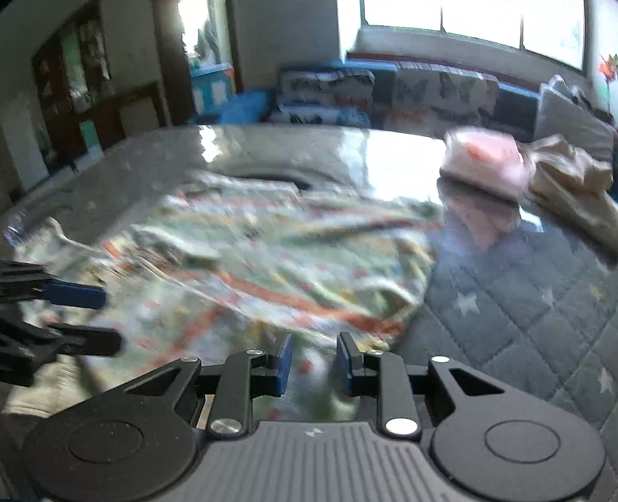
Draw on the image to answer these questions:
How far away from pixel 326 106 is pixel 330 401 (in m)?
1.799

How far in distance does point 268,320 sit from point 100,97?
3.390m

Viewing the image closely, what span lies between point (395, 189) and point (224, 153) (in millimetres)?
330

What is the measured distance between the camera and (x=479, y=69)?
159.6 cm

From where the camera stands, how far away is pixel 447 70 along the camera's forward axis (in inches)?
53.09

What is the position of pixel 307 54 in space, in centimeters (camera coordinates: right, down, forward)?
(-1.1, -135.3, 173.6)

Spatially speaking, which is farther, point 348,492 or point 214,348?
point 214,348

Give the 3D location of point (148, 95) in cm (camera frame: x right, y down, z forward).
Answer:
(-151.1, -148.6, 225.7)

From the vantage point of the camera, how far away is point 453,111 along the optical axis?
4.645 feet

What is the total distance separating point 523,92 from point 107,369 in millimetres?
2102

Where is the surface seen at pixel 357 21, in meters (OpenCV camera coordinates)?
(0.397, -1.926, 1.938)

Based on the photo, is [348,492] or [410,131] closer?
[348,492]

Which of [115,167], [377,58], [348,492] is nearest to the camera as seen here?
[348,492]

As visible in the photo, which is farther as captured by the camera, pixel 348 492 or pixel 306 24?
pixel 306 24

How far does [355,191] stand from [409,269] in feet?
0.508

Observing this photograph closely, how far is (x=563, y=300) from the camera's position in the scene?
0.194 metres

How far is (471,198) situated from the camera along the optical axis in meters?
0.332

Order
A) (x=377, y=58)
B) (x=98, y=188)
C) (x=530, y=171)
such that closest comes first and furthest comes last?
(x=530, y=171), (x=98, y=188), (x=377, y=58)

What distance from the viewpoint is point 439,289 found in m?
0.223

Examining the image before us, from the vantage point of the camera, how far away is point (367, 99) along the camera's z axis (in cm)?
159.6

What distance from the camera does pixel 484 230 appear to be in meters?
0.280

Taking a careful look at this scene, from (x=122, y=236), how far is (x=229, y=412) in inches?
14.23

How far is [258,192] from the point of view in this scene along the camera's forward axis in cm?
38.2
